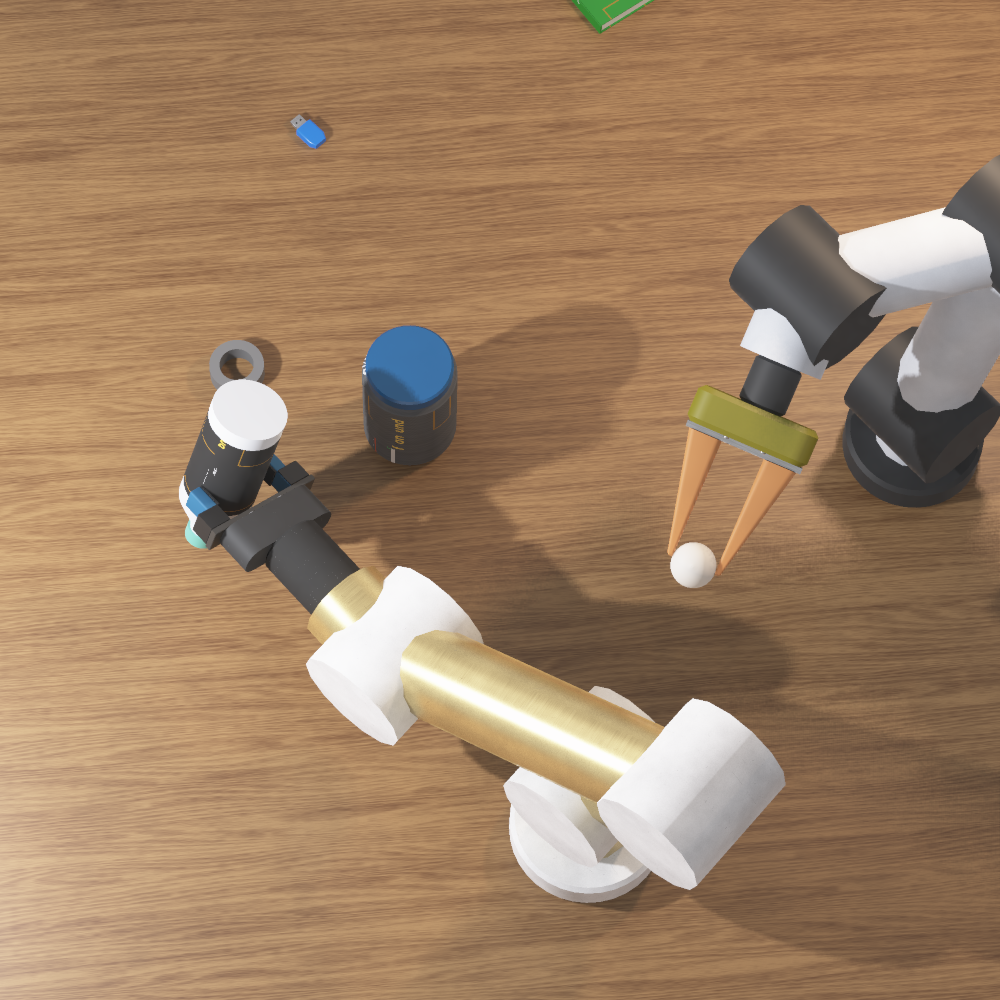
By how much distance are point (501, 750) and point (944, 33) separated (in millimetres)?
962

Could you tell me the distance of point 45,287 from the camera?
11.374ft

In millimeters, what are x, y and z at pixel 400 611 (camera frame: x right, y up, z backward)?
(-85, -95, -3126)

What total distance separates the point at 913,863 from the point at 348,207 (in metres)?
0.831

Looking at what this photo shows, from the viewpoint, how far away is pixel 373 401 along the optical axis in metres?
3.302

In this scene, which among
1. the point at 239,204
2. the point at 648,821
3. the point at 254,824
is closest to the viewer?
the point at 648,821

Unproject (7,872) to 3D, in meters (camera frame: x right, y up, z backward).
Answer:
(-0.435, -0.329, -3.235)

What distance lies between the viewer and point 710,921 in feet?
10.597

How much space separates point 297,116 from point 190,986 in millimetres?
868

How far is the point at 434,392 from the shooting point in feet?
10.776

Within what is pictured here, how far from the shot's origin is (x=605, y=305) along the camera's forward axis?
11.388ft

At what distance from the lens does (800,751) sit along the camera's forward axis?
329.5 cm

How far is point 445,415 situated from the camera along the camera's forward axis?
10.922 ft

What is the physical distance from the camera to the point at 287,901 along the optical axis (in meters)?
3.230

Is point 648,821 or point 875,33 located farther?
point 875,33

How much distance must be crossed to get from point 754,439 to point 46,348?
28.28 inches

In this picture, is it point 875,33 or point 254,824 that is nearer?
point 254,824
